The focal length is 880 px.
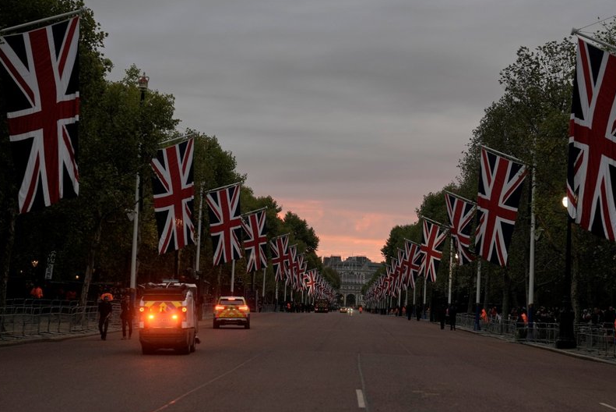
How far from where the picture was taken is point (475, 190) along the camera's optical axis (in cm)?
7717

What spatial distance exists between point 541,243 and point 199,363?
1963 inches

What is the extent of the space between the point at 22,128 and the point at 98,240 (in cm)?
3195

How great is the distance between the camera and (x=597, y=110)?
87.1ft

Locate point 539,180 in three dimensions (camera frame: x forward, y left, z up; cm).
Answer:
(4969, -1315, 144)

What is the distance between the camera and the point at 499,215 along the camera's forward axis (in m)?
42.4

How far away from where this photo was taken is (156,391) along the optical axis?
1625 centimetres

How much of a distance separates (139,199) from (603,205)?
1009 inches

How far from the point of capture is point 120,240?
7072 cm

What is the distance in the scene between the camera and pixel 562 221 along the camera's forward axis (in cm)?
4779

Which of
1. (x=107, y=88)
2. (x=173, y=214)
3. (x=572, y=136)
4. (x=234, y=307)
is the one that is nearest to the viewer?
(x=572, y=136)

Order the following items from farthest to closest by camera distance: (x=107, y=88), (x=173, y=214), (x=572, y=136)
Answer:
(x=107, y=88) → (x=173, y=214) → (x=572, y=136)

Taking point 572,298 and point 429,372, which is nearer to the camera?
point 429,372

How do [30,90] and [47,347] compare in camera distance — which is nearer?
[30,90]

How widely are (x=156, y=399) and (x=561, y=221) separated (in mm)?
36894

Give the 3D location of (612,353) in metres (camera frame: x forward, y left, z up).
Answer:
(35.82, -12.54, -6.08)

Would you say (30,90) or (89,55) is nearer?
(30,90)

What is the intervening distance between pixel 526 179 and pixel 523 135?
22.9 ft

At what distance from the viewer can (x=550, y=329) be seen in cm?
4485

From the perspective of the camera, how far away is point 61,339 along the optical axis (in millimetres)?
34809

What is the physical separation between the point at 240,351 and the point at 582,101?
13478 mm

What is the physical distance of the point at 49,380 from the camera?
704 inches

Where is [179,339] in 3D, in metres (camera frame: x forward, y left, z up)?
(26.12, 3.83, -3.96)
